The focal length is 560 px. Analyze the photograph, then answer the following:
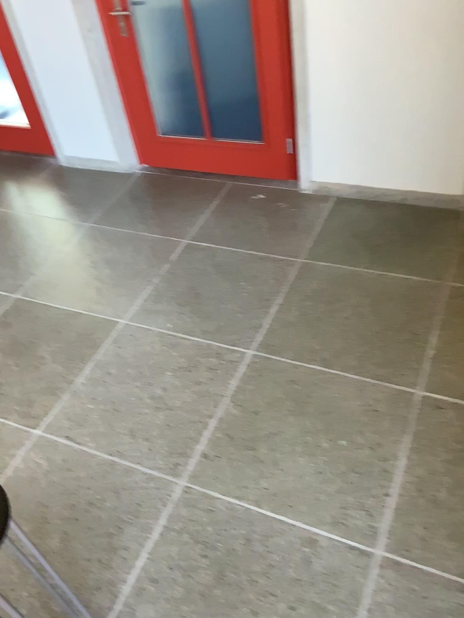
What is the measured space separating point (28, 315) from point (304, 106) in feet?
6.05

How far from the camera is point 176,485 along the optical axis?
2.09m

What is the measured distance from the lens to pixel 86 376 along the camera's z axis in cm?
255

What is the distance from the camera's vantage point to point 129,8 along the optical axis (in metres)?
3.21

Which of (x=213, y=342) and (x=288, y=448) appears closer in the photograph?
(x=288, y=448)

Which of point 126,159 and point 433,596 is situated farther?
point 126,159

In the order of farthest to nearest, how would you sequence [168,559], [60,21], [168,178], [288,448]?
[168,178] → [60,21] → [288,448] → [168,559]

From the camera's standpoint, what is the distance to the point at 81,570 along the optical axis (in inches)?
74.7

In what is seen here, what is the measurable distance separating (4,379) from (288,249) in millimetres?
1556

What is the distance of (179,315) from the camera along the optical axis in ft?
9.06

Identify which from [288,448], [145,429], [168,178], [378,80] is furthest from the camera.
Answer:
[168,178]

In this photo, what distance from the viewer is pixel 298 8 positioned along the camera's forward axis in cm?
274

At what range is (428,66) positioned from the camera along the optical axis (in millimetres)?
2665

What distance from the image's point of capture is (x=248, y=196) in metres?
3.46

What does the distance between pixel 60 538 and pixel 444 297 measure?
1902 millimetres

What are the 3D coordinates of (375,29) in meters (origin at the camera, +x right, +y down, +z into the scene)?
(0.68, -1.32, 2.65)

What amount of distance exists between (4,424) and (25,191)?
204cm

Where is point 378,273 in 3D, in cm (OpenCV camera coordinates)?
(72, -18, 278)

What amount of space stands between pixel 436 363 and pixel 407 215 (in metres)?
1.08

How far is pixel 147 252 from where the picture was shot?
3177 millimetres

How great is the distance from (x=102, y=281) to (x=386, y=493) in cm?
183

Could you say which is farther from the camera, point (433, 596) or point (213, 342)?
point (213, 342)

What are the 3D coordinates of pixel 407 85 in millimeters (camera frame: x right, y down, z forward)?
(865, -1103, 2761)
